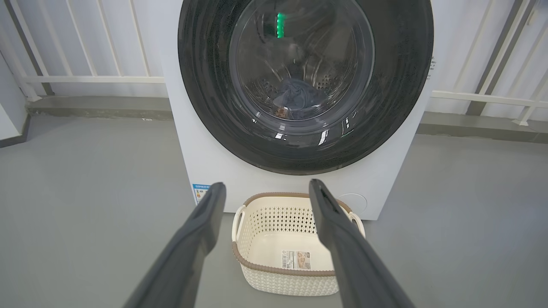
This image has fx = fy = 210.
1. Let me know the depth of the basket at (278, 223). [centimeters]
60.0 cm
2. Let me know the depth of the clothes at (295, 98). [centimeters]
48.4 cm
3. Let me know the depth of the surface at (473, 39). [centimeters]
106.3 cm
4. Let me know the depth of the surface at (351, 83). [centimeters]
43.8 cm
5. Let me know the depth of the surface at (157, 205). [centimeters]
69.4 cm
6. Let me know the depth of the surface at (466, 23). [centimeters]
99.9 cm
